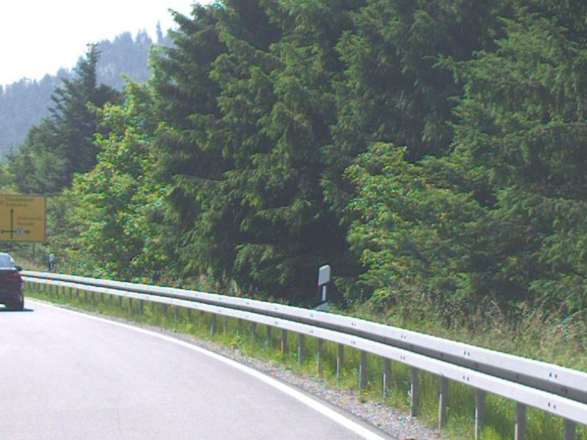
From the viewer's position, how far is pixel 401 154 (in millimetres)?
66345

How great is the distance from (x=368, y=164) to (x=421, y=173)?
9.01 feet

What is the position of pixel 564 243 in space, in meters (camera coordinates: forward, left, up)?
(48.86, -4.73, -0.40)

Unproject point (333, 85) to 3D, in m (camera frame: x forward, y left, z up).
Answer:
(76.14, -1.09, 3.65)

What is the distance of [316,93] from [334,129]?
135cm

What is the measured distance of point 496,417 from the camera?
2233cm

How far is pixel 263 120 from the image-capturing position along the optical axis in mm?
79858

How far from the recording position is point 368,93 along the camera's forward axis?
237 ft

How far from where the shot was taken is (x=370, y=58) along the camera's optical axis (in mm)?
74042

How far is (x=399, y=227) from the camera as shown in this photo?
2654 inches

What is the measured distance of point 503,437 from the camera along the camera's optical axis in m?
21.6

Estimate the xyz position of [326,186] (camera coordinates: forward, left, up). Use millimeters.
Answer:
(75209, -888, 909)

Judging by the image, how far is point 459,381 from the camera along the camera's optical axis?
80.1ft

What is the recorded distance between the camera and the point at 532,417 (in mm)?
21480
